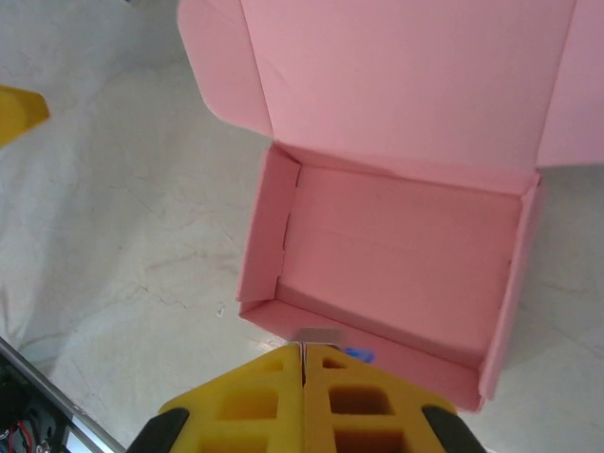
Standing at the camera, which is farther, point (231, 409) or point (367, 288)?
point (367, 288)

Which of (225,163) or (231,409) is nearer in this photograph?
(231,409)

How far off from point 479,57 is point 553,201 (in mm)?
94

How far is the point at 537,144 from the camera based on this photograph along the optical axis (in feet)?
0.519

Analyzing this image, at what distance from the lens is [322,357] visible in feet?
0.272

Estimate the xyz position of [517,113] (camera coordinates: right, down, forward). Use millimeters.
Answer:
(89, -47, 154)

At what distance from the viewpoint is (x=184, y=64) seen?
33.0 cm

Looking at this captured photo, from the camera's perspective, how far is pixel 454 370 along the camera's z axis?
0.654 feet

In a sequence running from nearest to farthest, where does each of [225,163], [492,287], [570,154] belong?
[570,154] → [492,287] → [225,163]

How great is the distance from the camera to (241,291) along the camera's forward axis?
234 millimetres

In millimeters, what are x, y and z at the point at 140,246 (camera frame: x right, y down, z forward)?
(-152, 19, 347)

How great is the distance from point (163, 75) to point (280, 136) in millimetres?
185

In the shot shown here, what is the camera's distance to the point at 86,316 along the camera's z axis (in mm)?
381

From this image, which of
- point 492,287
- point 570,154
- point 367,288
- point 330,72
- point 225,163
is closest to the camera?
point 570,154

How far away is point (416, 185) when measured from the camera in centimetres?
22.9

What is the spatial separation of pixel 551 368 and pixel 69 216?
17.59 inches

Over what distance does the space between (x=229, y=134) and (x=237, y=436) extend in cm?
27.1

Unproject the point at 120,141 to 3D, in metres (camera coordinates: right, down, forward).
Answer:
(-0.182, -0.085, 0.369)

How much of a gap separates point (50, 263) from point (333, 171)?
1.173ft

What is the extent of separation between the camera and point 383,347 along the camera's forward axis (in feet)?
0.740

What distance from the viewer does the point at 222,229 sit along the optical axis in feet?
0.985

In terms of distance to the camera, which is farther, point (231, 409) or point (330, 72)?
point (330, 72)

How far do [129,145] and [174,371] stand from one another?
0.710ft
